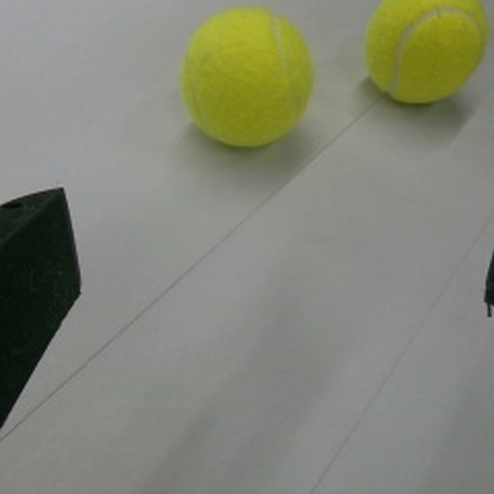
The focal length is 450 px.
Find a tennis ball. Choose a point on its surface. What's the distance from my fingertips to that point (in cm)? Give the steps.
Where the fingertips would meet: pixel (274, 227), depth ≈ 10.8 cm
Tennis ball: pixel (248, 66), depth ≈ 19.7 cm
Forward = object depth − fingertip depth = 19.7 − 10.8 = 8.9 cm
Right of the fingertips ≈ -0.8 cm
Down from the fingertips ≈ -7.5 cm
Total distance = √(forward² + right² + down²) = √(8.9² + (-0.8)² + (-7.5)²) = 11.7 cm
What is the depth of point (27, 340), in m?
0.078
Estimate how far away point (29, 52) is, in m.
0.284
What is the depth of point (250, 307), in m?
0.186
